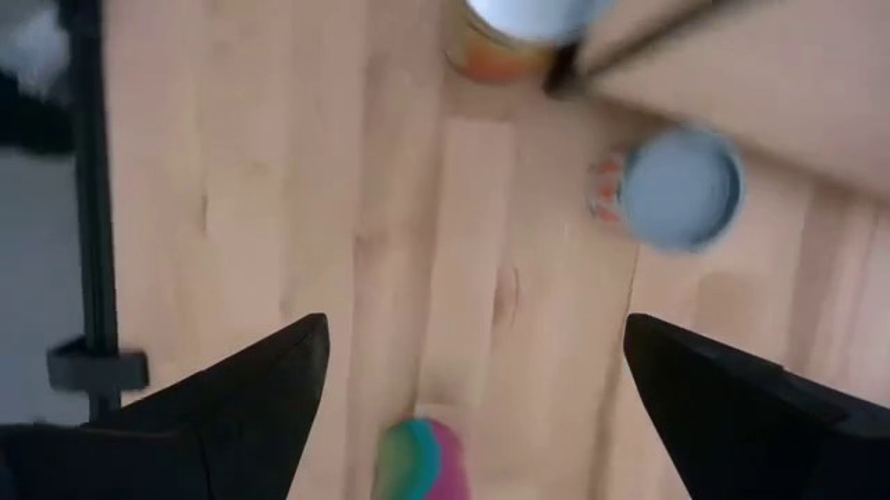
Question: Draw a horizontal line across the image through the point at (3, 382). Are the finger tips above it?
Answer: Yes

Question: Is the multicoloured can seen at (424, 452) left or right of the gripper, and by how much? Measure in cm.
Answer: Left by 2.1 cm

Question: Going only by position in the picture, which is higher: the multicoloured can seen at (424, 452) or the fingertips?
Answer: The fingertips

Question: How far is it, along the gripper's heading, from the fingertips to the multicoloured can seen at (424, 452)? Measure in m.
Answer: Around 0.116 m

